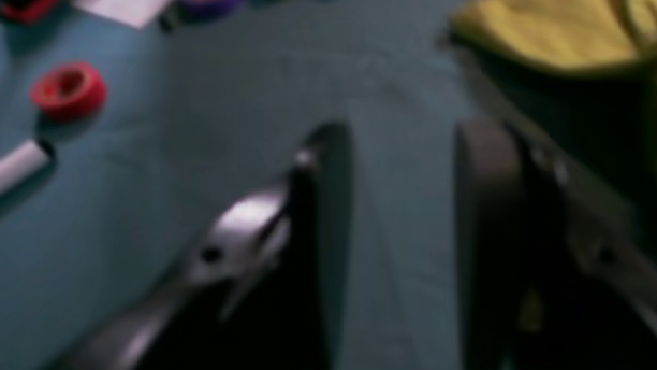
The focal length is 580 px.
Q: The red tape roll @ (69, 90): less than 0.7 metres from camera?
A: yes
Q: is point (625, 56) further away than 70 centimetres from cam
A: no
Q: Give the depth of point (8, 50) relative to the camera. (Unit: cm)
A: 54.1 centimetres
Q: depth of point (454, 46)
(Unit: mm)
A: 415 millimetres
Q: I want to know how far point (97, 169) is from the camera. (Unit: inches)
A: 16.4 inches
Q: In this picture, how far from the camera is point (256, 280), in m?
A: 0.084 metres
